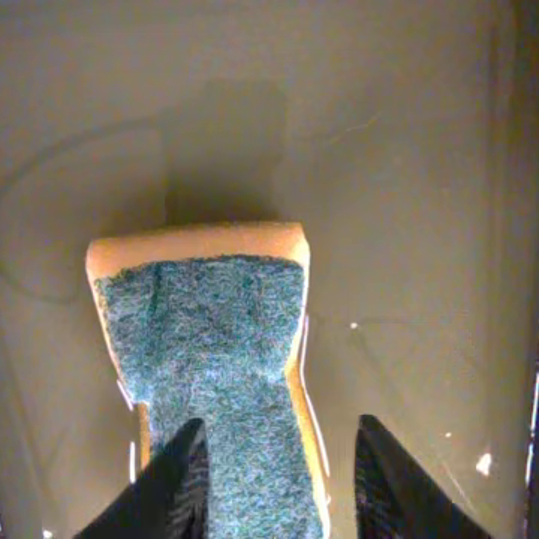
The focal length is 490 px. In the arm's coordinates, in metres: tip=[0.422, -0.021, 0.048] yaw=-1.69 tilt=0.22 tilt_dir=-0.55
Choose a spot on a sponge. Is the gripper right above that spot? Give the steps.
Sponge: pixel (211, 330)
Where the gripper would land: (271, 378)
Error right in the image ≈ -0.014 m
Error up in the image ≈ 0.014 m
Image right, in the arm's axes = (cos(yaw), sin(yaw)) = (cos(-1.69), sin(-1.69)) = (-0.119, -0.993)
Image up, in the arm's axes = (-sin(yaw), cos(yaw)) = (0.993, -0.119)
Move = error right × image right + error up × image up = -0.014 × (-0.119, -0.993) + 0.014 × (0.993, -0.119) = (0.016, 0.012) m
Goal = tip + move = (0.422, -0.021) + (0.016, 0.012) = (0.438, -0.009) m
Length of the move = √(0.016² + 0.012²) = 0.02000 m
Lined up (within 0.02 m)? 0.02000 ≥ 0.02, so no
